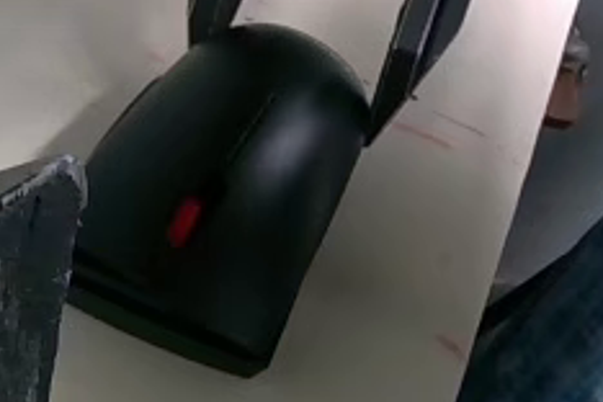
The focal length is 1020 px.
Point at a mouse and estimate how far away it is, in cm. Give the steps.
Position in the image: (217, 179)
Endpoints: (107, 136), (326, 231)
Size in the image = √((326 − 107)² + (231 − 136)²) = 239 px
Actual size ≈ 6.0 cm
Distance = focal length × actual size ÷ size in the image = 1020 × 6.0 ÷ 239 = 25.6 cm
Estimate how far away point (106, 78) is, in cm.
29.8
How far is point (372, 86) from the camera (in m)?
0.362
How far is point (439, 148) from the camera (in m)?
0.337
